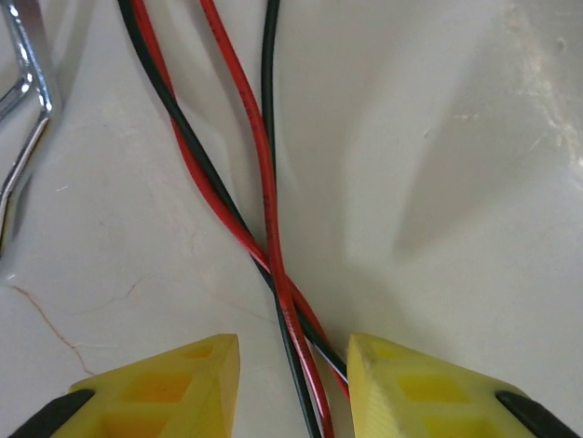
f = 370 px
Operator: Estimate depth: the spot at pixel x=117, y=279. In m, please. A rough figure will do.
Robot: 0.11m
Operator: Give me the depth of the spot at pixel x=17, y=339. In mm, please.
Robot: 116mm
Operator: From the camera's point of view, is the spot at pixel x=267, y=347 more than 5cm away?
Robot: yes
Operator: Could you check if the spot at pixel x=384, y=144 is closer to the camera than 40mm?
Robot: no
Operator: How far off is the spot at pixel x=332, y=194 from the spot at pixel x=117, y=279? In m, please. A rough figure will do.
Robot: 0.07m
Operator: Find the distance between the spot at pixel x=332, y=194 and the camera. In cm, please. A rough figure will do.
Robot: 10cm
